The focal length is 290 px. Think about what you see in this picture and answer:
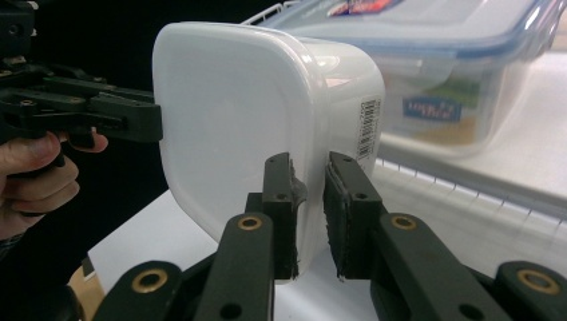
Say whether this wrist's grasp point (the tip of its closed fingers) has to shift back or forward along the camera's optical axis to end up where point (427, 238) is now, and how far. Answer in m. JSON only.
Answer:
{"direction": "back", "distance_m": 0.049}

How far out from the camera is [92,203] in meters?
1.093

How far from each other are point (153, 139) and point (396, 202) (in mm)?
312

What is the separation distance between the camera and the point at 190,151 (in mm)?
185

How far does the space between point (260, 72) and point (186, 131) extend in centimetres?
8.4

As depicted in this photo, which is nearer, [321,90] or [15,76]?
[321,90]

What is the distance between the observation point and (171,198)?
55.1 cm

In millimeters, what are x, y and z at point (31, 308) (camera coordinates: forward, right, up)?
(404, -351, -207)

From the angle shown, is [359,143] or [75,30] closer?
[359,143]

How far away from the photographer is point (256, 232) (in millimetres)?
65

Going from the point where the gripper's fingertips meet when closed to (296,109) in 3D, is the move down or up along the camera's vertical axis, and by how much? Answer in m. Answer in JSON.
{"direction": "up", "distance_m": 0.025}

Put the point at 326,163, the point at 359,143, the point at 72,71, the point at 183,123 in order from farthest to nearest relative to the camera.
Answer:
the point at 72,71 → the point at 183,123 → the point at 359,143 → the point at 326,163

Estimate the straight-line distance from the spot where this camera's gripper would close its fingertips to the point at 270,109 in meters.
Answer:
0.032

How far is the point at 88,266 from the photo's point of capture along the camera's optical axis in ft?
1.660

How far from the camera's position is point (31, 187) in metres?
0.200

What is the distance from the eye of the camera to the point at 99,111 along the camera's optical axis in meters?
0.172

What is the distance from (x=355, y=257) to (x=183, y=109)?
14.0cm

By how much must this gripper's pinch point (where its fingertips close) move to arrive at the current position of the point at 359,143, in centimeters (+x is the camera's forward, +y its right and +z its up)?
(2.4, 2.7, 1.4)

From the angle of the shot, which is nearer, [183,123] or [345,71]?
[345,71]

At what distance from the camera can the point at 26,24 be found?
18.6 centimetres

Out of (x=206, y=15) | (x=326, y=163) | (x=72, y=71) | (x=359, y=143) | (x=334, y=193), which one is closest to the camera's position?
(x=334, y=193)

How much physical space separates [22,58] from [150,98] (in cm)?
9.3

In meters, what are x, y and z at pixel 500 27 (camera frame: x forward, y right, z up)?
(0.131, 0.099, 0.060)

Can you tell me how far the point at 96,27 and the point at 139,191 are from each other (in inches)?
24.41

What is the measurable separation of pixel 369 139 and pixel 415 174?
29.8 cm

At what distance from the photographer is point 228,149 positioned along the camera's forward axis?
0.164m

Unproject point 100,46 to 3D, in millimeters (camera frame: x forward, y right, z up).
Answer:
(929, -586, 367)
